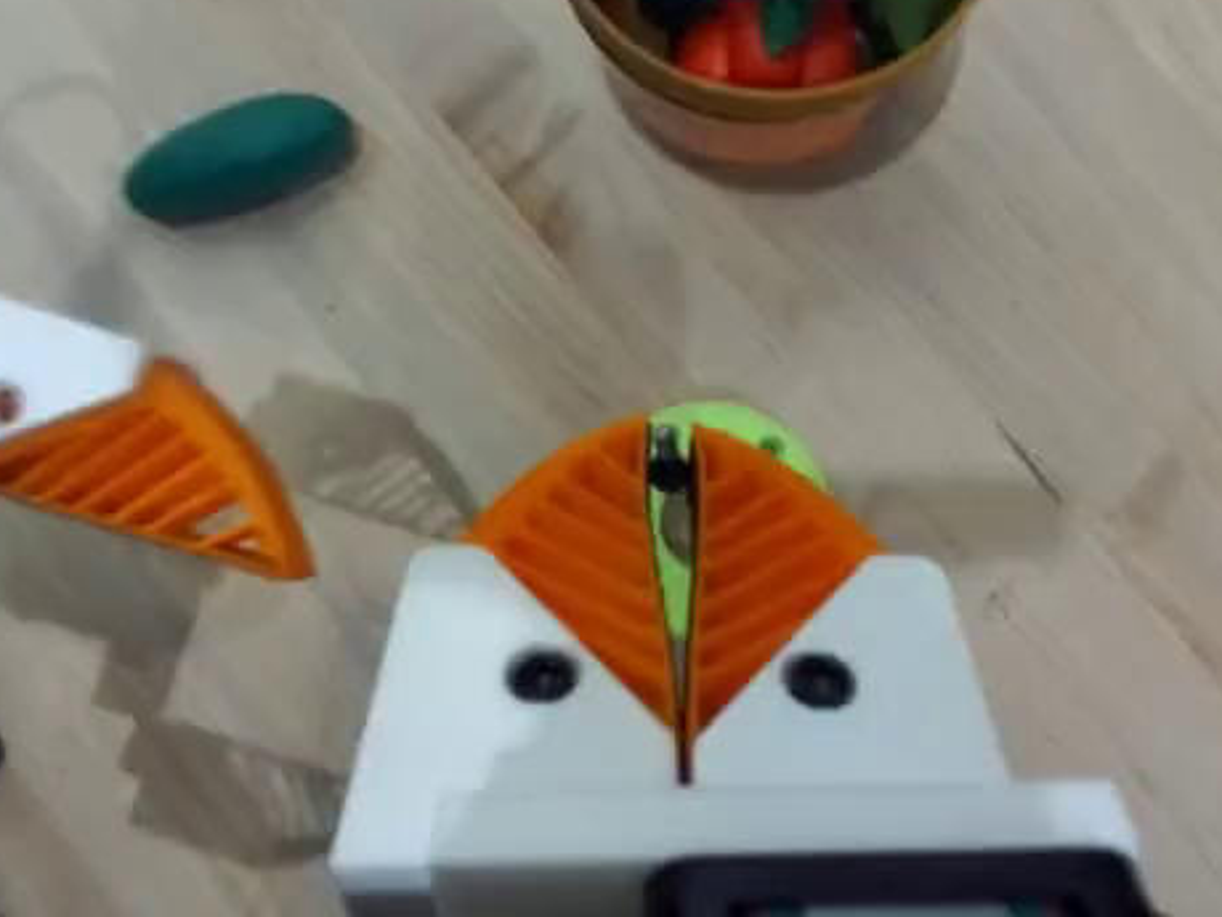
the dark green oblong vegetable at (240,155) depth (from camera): 35.8 cm
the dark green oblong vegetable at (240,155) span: 9.0 cm
